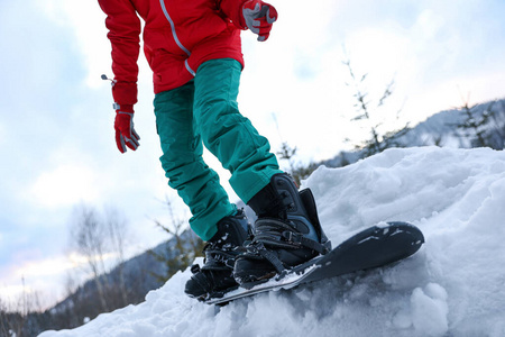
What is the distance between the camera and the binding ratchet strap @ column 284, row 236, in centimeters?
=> About 102.6 centimeters
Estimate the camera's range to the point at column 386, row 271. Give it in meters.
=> About 0.899 meters
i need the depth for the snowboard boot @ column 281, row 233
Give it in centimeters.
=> About 103.2 centimeters
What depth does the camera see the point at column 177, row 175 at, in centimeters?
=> About 147.7 centimeters
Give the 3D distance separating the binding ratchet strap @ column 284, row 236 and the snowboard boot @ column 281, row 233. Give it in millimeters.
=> About 13 millimeters
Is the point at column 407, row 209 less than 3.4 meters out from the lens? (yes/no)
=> Yes
